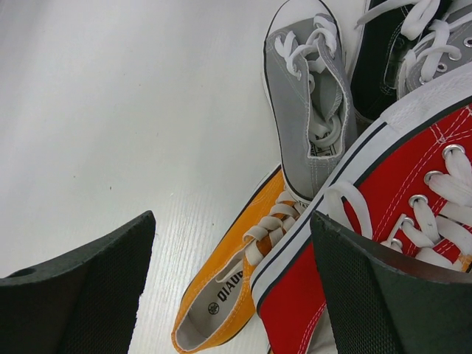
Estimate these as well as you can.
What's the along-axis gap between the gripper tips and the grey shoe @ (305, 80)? 133 mm
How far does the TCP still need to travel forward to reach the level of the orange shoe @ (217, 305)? 7 mm
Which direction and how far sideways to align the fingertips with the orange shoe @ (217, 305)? 15 mm left
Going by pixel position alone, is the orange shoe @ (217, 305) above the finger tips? no
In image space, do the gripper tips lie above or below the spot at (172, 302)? above
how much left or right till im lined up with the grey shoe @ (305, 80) 61 mm right
